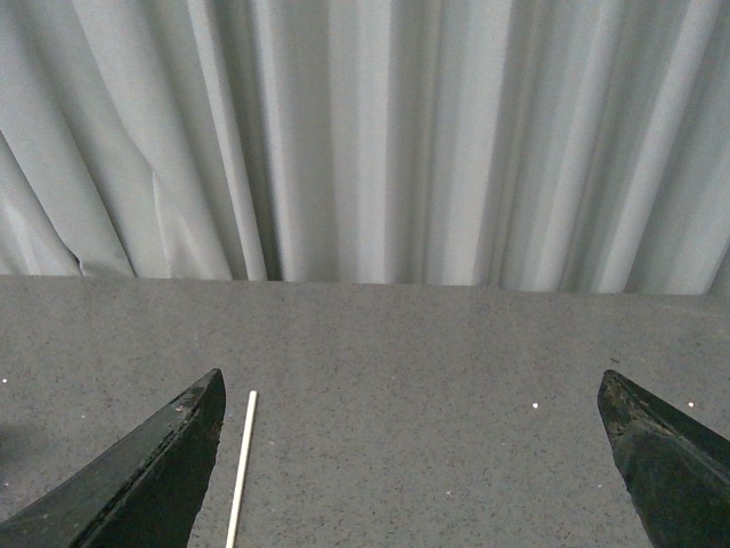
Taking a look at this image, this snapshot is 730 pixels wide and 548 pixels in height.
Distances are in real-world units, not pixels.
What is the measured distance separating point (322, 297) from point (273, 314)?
7.8 centimetres

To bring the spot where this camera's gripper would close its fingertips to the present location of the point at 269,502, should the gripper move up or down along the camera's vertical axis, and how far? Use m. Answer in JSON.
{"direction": "down", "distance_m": 0.168}

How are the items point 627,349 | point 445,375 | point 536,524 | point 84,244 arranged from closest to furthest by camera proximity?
point 536,524 → point 445,375 → point 627,349 → point 84,244

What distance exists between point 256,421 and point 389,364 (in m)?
0.165

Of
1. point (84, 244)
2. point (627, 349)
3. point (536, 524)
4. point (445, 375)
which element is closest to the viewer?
point (536, 524)

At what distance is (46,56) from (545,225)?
2.266ft

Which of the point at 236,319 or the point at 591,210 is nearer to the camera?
the point at 236,319

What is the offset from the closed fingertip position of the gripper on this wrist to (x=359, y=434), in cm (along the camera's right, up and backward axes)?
(-1.3, -13.0, -34.7)

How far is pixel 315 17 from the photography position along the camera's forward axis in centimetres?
54.4

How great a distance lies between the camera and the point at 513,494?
0.391 metres

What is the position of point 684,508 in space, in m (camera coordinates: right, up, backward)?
(0.054, -0.039, -0.076)

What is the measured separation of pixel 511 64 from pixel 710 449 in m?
0.561

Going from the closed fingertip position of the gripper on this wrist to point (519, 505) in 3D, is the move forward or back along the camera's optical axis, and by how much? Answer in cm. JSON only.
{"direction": "forward", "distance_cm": 28.3}

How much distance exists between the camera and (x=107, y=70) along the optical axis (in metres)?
0.531

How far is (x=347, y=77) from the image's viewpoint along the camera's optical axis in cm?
58.1

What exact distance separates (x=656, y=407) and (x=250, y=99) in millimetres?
609

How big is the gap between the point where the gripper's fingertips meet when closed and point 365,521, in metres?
0.323

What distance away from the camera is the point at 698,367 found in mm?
531

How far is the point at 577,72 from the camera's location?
1.781ft

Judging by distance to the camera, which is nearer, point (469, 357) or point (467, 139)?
point (469, 357)

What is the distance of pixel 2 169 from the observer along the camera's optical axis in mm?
614

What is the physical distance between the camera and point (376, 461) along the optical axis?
1.380ft

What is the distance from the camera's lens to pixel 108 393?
0.496 m

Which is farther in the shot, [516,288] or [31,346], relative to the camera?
[516,288]

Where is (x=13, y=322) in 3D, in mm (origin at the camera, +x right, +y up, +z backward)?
(-479, -58, -611)

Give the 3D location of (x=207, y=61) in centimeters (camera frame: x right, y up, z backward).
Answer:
(-18.6, 25.7, -53.0)

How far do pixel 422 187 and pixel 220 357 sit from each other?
36.6cm
